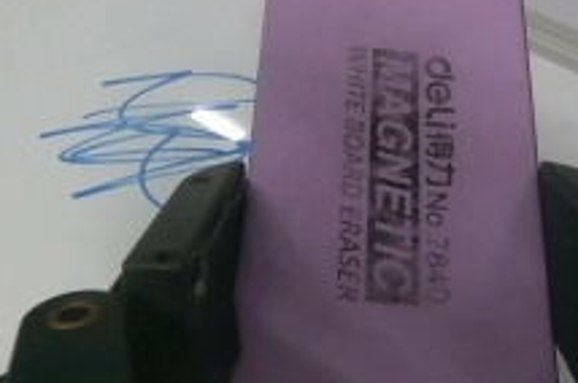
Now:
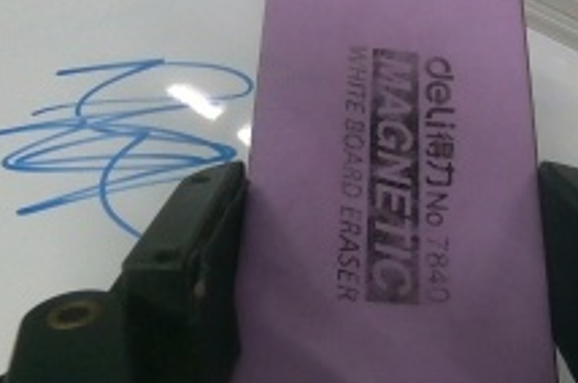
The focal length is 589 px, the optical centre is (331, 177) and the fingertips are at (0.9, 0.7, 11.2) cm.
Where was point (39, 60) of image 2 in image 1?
[85, 72]
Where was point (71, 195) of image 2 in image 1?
[117, 182]
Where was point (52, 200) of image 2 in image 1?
[102, 186]
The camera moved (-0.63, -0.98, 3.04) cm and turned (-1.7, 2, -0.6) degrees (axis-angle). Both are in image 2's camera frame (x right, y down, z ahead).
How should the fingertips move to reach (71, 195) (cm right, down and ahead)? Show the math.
Match in image 1: (117, 182)
Lens distortion: small
With the camera's turn undone = (117, 182) rotated by (1.7, -2, 0.6) degrees = (93, 162)
Parallax in y = 162 - 195 = -33 px
Pixels from centre = 162 - 177 = -15 px
Depth = (focal length × move down - pixels from centre × move ahead) / parallax = (589 × (-0.98) - (-15) × 3.04) / (-33) = (-577.22 - (-45.6)) / (-33) = -531.62 / (-33) = 16.1 cm
Right of the camera = (x - centre x) × depth / focal length = (71 - 331) × 16.1 / 589 = -7.1 cm
Down from the camera = (y - centre y) × depth / focal length = (195 - 177) × 16.1 / 589 = 0.5 cm
Offset = (right, down, depth) - fingertips = (-7.1, 0.5, 16.1) - (0.9, 0.7, 11.2) = (-8.0, -0.2, 4.9) cm
Between the fingers? no
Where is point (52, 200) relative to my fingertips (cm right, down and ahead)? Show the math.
Match in image 1: (102, 186)
Lens distortion: small
With the camera's turn undone = (102, 186) rotated by (1.7, -2, 0.6) degrees = (78, 166)
Parallax in y = 166 - 200 = -34 px
Pixels from centre = 166 - 177 = -11 px
Depth = (focal length × move down - pixels from centre × move ahead) / parallax = (589 × (-0.98) - (-11) × 3.04) / (-34) = (-577.22 - (-33.44)) / (-34) = -543.78 / (-34) = 16.0 cm
Right of the camera = (x - centre x) × depth / focal length = (52 - 331) × 16.0 / 589 = -7.6 cm
Down from the camera = (y - centre y) × depth / focal length = (200 - 177) × 16.0 / 589 = 0.6 cm
Offset = (right, down, depth) - fingertips = (-7.6, 0.6, 16.0) - (0.9, 0.7, 11.2) = (-8.5, -0.1, 4.8) cm
Between the fingers? no
